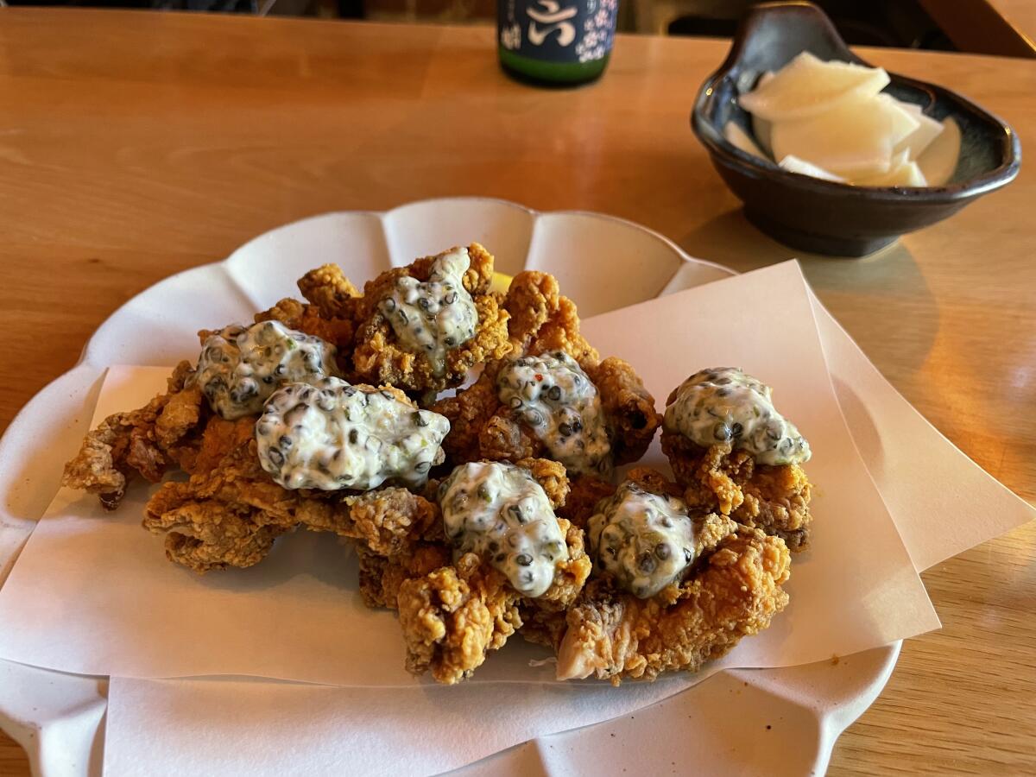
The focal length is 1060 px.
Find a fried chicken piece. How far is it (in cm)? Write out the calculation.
Location: (273, 509)
Edge pixels: (146, 509), (436, 516)
Span in pixels = √((436 - 146)² + (516 - 509)²) = 290 px
Real span ≈ 7.8 cm
Distance from the camera = focal length · real span / span in pixels = 1060 · 7.8 / 290 = 28.5 cm
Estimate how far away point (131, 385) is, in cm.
34.2
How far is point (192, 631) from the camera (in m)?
0.287
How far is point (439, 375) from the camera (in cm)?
31.6
